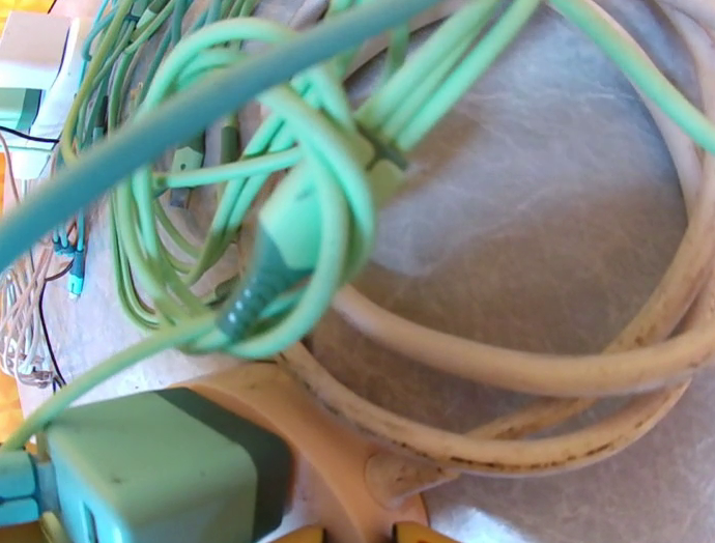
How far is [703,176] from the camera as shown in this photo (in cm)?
5.2

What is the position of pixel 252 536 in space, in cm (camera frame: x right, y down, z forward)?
(-2.3, 5.7, 8.0)

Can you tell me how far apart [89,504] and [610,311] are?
4.24 inches

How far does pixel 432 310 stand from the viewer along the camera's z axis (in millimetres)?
95

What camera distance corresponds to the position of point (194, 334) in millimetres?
92

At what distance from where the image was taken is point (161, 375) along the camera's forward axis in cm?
16.2

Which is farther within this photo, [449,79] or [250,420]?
[250,420]

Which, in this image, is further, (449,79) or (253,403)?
(253,403)

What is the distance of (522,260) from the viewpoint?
0.083 meters

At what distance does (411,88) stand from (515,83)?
0.027m

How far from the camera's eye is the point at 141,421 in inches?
3.32

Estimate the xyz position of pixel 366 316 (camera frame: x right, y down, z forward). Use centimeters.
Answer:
(0.2, 0.9, 8.6)

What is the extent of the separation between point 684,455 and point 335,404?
0.075 metres

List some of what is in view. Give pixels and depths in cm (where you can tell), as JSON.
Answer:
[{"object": "thick beige cord", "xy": [574, 363]}, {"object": "plug", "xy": [160, 487], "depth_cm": 6.4}, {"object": "socket", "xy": [316, 435], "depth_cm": 8.8}]

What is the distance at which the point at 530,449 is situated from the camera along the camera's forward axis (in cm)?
6.5

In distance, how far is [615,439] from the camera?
0.059m

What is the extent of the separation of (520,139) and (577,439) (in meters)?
0.058

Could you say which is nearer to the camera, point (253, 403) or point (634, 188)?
point (634, 188)
